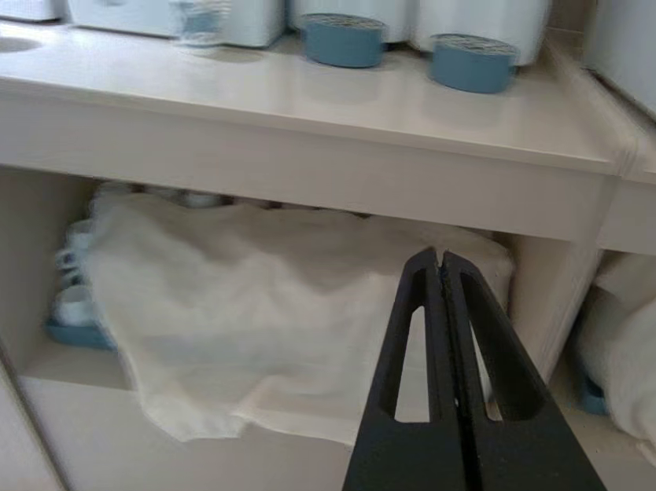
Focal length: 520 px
Grasp planning: width of the white cup @ (75, 305)?
1: 3 centimeters 2: 7 centimeters 3: 4 centimeters 4: 2 centimeters
2

The blue container @ (344, 38) — depth?
1: 70 centimeters 2: 120 centimeters
1

how far is the white cup @ (75, 305) from the blue container @ (344, 38) in real life
1: 39 centimeters 2: 63 centimeters 3: 25 centimeters
2

